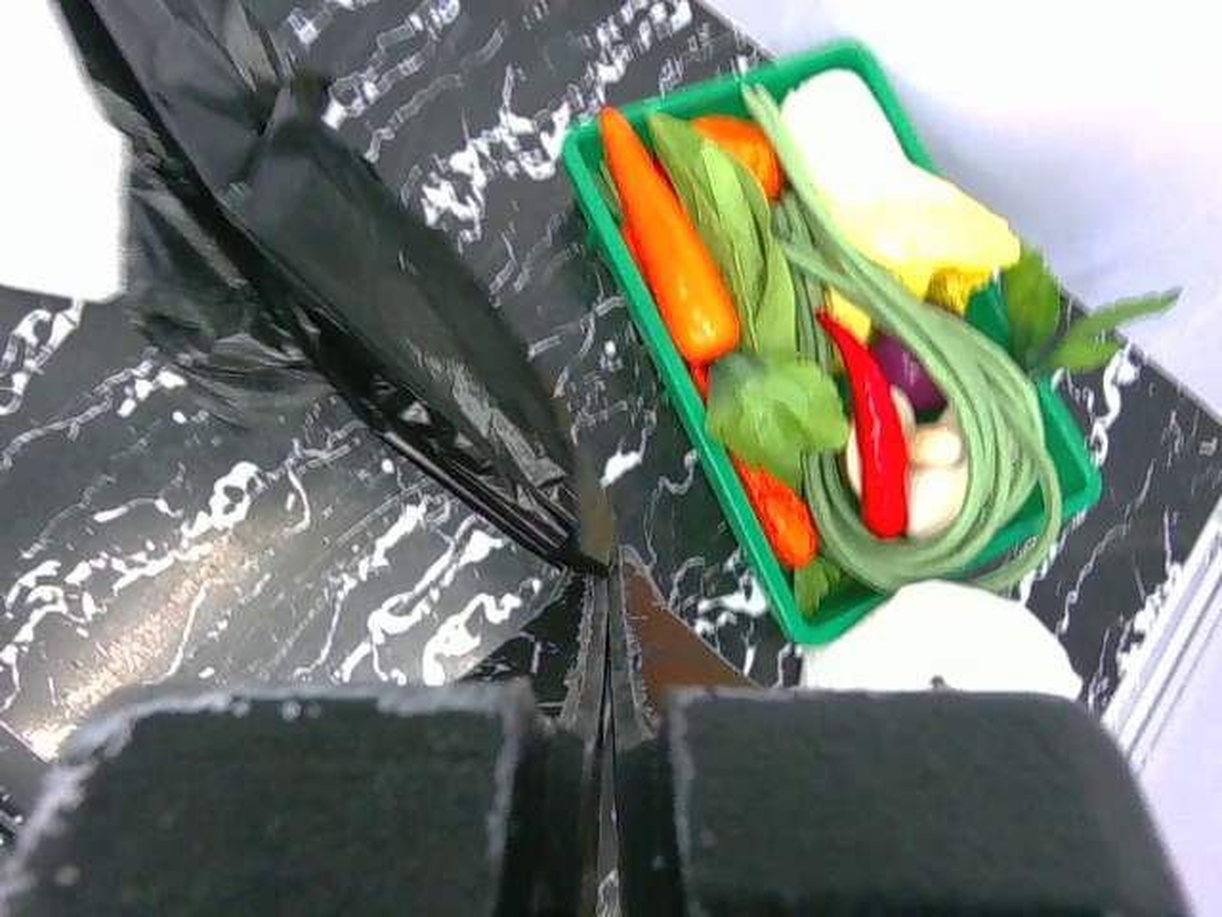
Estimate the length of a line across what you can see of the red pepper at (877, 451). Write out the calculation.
Actual size ≈ 13.7 cm
Endpoints: (851, 332), (897, 537)
Apparent size = √((897 - 851)² + (537 - 332)²) = 210 px
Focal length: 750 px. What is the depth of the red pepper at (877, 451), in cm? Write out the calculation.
Distance from the camera = focal length · actual size / apparent size = 750 · 13.7 / 210 = 48.9 cm
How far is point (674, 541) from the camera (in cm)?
51.3
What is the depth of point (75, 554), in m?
0.457
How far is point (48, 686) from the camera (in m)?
0.442
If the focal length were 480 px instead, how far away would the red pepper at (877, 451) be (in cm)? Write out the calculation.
Distance from the camera = focal length · actual size / apparent size = 480 · 13.7 / 210 = 31.3 cm
